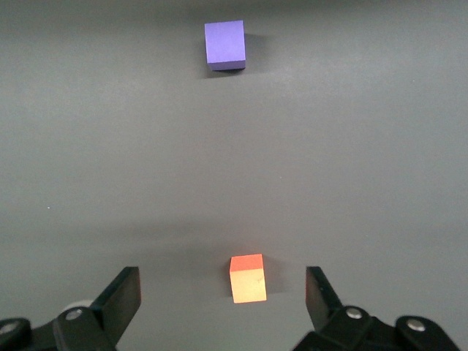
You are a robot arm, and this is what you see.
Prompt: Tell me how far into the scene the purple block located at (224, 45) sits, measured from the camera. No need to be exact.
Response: 44 centimeters

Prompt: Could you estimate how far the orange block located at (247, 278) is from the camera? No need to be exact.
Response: 51 centimeters

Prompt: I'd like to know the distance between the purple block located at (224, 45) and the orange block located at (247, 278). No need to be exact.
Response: 40 centimeters

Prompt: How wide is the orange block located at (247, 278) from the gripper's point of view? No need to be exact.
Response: 6 centimeters

